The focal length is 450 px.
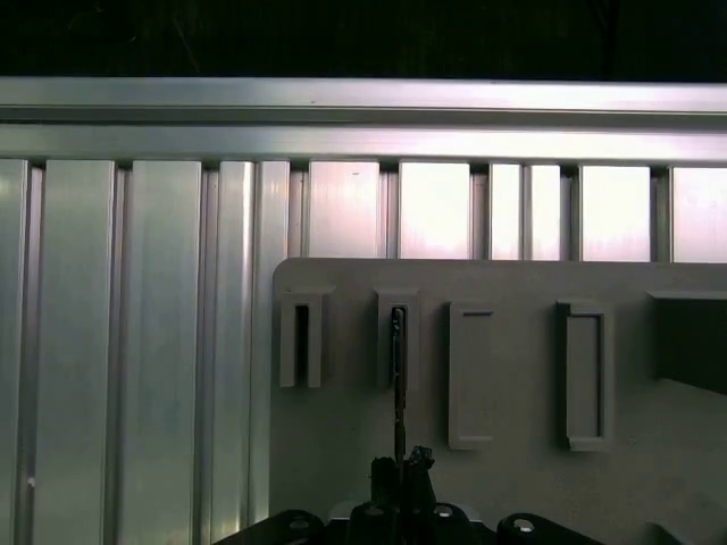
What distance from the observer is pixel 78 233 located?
7.80 inches

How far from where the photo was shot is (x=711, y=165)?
197 mm

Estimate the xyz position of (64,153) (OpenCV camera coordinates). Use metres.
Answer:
(-0.133, -0.056, 0.199)

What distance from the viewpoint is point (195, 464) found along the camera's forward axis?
19.6 centimetres

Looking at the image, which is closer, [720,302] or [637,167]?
[720,302]

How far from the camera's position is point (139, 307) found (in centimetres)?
19.7

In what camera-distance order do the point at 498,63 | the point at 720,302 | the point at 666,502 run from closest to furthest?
the point at 720,302 → the point at 666,502 → the point at 498,63

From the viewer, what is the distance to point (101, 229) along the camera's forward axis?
198 millimetres

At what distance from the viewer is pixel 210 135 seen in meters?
0.199

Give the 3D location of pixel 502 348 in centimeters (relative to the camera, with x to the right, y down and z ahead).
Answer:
(5.9, 2.9, 18.8)

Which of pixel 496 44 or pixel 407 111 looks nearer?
pixel 407 111

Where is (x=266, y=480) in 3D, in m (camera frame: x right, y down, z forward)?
(-0.041, 0.087, 0.193)

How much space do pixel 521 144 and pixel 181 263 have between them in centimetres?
15.9

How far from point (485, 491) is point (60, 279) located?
206 mm

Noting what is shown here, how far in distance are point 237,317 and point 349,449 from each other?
74 mm

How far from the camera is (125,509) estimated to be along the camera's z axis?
19.5 cm

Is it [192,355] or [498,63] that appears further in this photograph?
[498,63]

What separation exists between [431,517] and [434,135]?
151 mm

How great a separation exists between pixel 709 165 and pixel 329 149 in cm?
16.8

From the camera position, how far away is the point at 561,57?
3.208 ft

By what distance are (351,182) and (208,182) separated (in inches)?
2.51

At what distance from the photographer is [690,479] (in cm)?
18.7

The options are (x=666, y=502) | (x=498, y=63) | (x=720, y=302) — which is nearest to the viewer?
(x=720, y=302)
